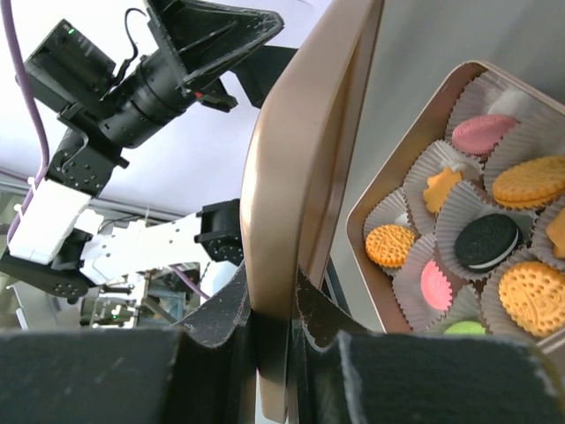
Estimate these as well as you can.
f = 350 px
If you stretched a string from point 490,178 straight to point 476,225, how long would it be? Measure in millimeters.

36 mm

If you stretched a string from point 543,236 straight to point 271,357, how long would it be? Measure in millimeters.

197 mm

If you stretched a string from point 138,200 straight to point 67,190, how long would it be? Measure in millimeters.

473 mm

